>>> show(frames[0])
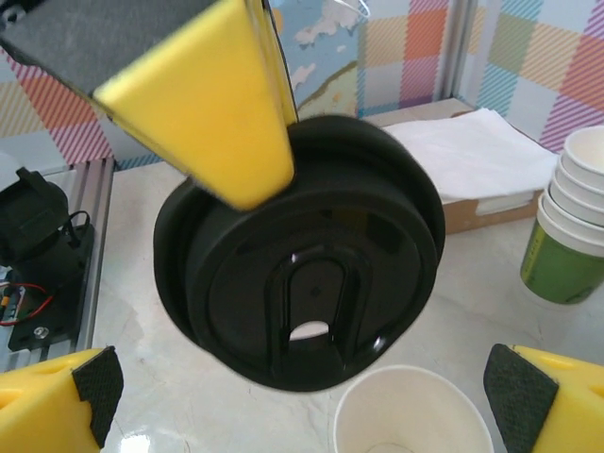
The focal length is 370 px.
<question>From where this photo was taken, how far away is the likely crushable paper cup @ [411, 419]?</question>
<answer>I'd say 276 mm.</answer>
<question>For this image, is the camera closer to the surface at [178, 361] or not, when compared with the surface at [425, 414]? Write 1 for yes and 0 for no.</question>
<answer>0</answer>
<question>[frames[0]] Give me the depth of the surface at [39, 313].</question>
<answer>Looks like 424 mm.</answer>
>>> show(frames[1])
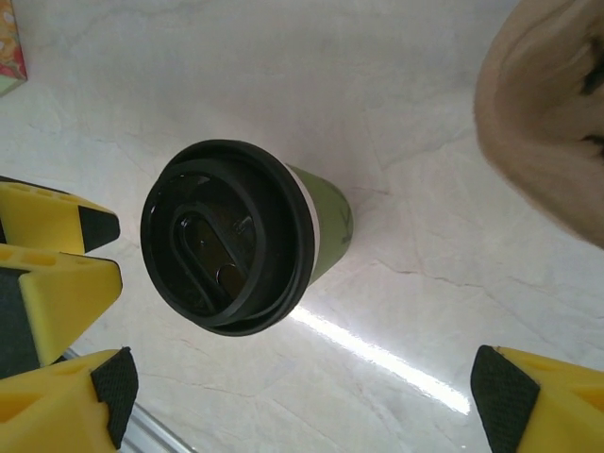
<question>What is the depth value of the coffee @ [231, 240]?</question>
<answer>Estimated at 151 mm.</answer>
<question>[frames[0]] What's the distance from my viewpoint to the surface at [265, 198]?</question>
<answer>About 83 mm.</answer>
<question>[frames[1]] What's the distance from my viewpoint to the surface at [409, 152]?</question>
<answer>239 mm or so.</answer>
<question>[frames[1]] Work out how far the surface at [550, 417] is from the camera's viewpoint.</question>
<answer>I'd estimate 65 mm.</answer>
